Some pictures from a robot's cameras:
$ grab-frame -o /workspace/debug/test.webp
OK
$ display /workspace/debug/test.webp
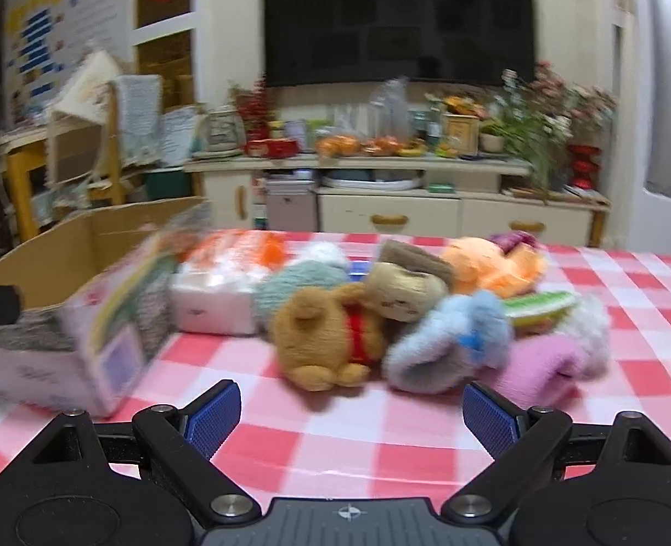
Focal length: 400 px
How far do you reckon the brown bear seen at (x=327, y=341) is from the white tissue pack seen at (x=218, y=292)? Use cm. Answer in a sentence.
The distance is about 10.0 centimetres.

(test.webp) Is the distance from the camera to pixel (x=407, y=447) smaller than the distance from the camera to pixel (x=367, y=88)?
Yes

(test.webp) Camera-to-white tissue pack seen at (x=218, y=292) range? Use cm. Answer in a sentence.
The camera is 27.7 centimetres from the white tissue pack seen at (x=218, y=292).

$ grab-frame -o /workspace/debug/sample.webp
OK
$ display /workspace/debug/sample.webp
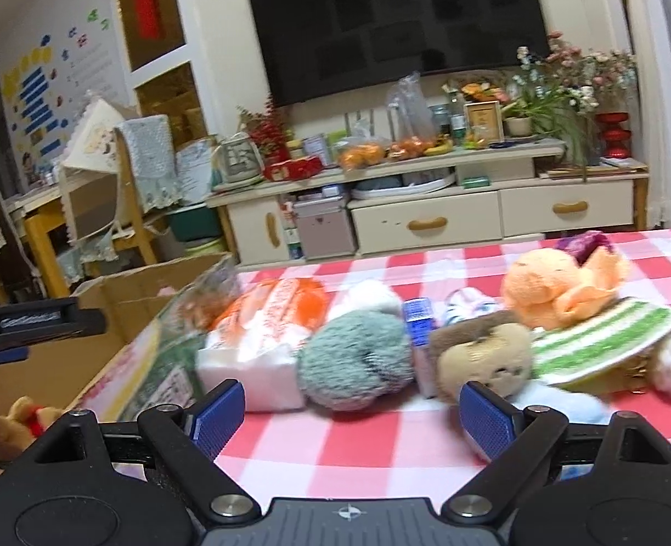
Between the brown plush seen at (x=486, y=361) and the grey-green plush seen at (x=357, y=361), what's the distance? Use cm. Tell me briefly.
roughly 9.2 centimetres

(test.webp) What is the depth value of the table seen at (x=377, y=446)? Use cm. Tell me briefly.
Roughly 19.6 centimetres from the viewpoint.

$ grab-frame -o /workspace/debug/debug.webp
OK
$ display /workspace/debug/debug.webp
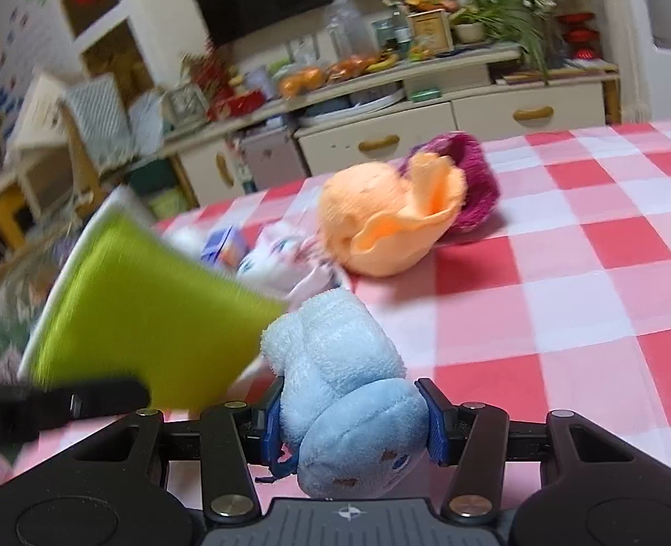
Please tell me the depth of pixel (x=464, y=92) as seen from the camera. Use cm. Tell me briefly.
Estimated at 119.8 centimetres.

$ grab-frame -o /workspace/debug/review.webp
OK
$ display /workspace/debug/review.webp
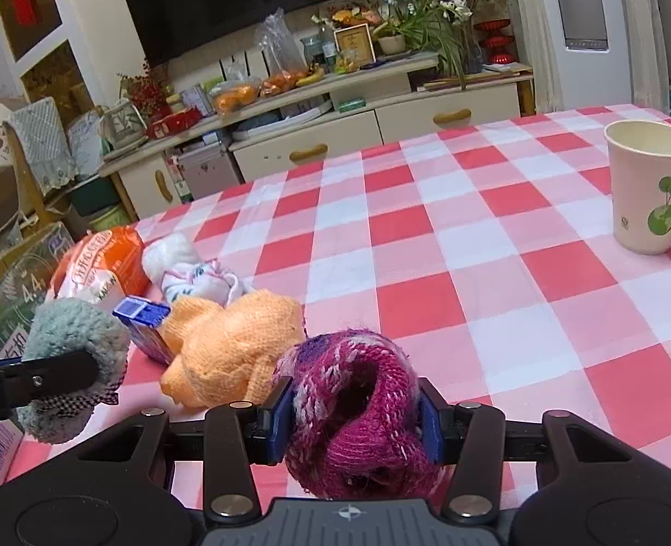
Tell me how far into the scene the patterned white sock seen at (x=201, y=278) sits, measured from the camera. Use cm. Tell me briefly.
Roughly 29.9 centimetres.

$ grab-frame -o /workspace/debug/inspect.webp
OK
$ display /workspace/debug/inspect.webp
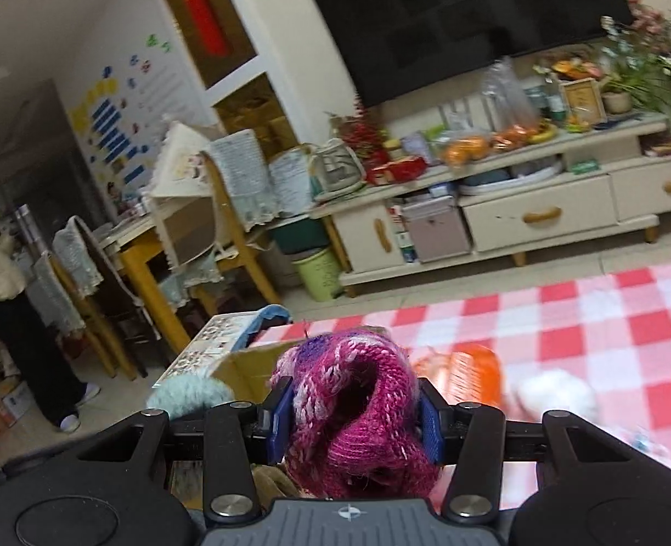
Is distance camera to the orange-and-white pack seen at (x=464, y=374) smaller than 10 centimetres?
No

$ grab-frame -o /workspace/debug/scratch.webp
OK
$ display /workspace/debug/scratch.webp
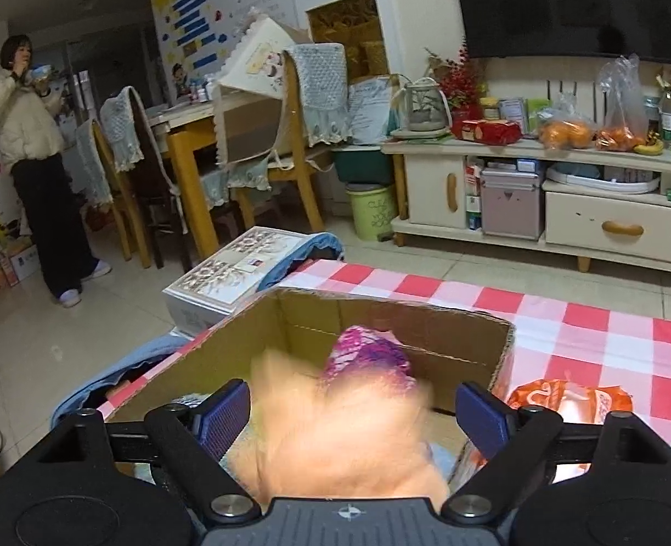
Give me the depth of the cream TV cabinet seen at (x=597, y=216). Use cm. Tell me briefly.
Depth: 110.2 centimetres.

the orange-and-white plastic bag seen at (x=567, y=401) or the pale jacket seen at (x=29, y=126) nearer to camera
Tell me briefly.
The orange-and-white plastic bag, it seems.

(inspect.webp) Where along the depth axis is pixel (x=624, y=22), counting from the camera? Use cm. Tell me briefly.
Maybe 99.4 centimetres.

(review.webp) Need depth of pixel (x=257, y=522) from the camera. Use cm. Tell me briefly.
5.3 centimetres or so.

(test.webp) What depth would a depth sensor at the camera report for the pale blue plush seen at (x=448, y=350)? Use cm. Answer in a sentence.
The pale blue plush seen at (x=448, y=350) sits about 20.7 centimetres away.

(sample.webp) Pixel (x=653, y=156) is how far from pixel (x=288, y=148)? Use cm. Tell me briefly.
About 147.4 centimetres apart.

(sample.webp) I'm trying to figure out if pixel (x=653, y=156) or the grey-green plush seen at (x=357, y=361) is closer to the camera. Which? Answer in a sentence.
That would be the grey-green plush seen at (x=357, y=361).

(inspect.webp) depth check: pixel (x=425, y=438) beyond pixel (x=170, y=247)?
No

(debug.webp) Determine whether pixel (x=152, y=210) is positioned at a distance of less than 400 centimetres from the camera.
Yes

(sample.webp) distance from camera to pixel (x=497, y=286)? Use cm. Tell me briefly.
Somewhere near 41.4 centimetres.

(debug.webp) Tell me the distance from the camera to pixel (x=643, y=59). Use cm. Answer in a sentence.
Pixel (x=643, y=59) sits about 88.5 centimetres away.

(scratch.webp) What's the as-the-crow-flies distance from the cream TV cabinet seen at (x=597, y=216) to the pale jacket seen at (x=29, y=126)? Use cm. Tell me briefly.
Around 258.5 centimetres, point to point.

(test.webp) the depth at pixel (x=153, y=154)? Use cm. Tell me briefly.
Looks like 185.6 centimetres.

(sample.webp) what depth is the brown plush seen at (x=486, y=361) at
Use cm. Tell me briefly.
Looks like 22.9 centimetres.

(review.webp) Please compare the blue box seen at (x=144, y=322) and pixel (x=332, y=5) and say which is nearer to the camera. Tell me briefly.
The blue box seen at (x=144, y=322), I think.

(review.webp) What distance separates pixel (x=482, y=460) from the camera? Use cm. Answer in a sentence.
That's 6.7 centimetres.

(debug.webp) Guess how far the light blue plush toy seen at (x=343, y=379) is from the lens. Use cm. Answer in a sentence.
It's about 11.6 centimetres away.

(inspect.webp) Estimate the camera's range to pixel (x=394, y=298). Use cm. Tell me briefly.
Somewhere near 163.1 centimetres.

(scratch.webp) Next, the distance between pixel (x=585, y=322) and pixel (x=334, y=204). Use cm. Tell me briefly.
~171.1 centimetres

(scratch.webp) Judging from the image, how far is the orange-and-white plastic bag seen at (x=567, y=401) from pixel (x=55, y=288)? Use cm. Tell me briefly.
Straight line: 244.3 centimetres.

